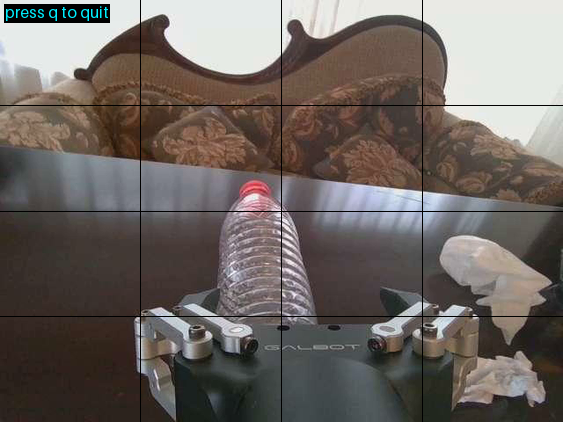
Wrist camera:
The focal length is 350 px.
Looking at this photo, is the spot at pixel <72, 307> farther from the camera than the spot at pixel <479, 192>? No.
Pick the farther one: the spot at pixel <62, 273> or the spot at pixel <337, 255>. The spot at pixel <337, 255>.
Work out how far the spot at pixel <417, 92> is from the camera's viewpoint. 143.6 cm.
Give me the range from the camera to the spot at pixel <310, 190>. 47.6 cm.
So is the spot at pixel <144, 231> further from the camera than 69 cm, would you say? No.
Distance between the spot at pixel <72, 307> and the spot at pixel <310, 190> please 32.2 cm.
